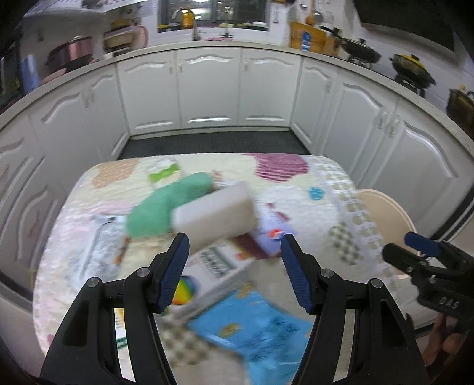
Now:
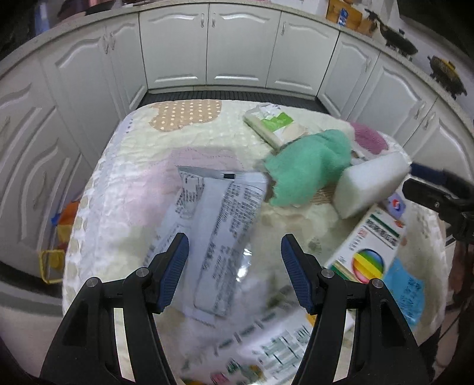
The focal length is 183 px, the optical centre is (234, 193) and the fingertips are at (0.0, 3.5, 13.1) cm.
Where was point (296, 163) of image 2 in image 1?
[143, 206]
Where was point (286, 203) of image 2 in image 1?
[141, 236]
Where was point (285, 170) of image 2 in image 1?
[134, 213]
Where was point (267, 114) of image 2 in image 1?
[160, 168]
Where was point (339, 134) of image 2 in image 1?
[198, 176]
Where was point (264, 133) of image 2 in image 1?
[152, 184]
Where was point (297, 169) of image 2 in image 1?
[143, 211]
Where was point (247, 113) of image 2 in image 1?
[147, 169]
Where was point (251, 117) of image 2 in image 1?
[147, 173]
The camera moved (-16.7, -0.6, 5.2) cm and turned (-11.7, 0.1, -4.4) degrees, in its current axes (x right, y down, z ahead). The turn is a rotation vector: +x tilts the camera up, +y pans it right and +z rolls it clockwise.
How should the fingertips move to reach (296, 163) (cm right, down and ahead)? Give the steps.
In image 1: (143, 206)
Lens distortion: too large to triangulate
Estimated depth ≈ 15.3 cm
Right of the camera ≈ 5.4 cm
Down from the camera ≈ -2.7 cm
From the fingertips = (right, down, depth) − fingertips = (5.4, -2.7, 15.3) − (0.0, 3.5, 13.1) = (5.4, -6.2, 2.2) cm
Between the fingers? no
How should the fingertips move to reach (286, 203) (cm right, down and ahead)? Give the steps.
In image 1: (141, 236)
Lens distortion: too large to triangulate
Estimated depth ≈ 16.0 cm
Right of the camera ≈ 4.7 cm
Down from the camera ≈ 0.8 cm
From the fingertips = (right, down, depth) − fingertips = (4.7, 0.8, 16.0) − (0.0, 3.5, 13.1) = (4.7, -2.7, 2.9) cm
Between the fingers? no
